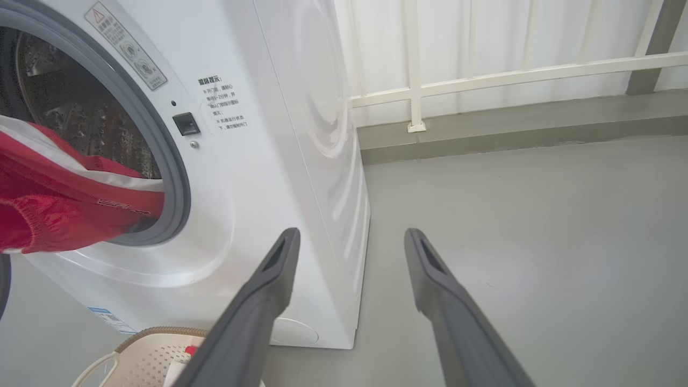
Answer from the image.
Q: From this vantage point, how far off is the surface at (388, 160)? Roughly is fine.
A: 115 cm
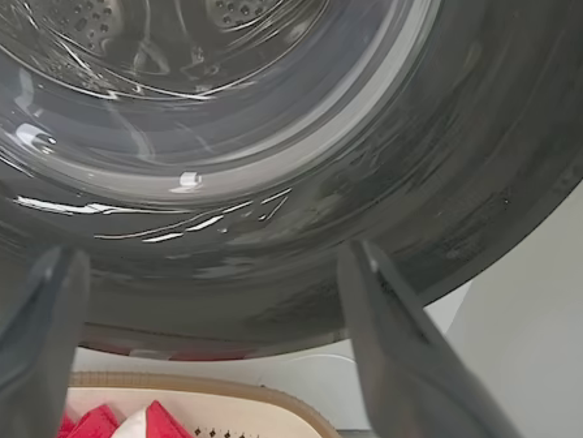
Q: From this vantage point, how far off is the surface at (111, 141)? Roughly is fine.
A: 44 cm
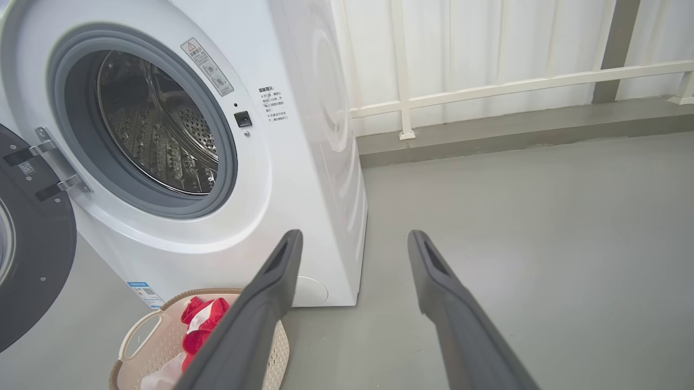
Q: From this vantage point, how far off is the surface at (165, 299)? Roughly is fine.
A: 72 cm
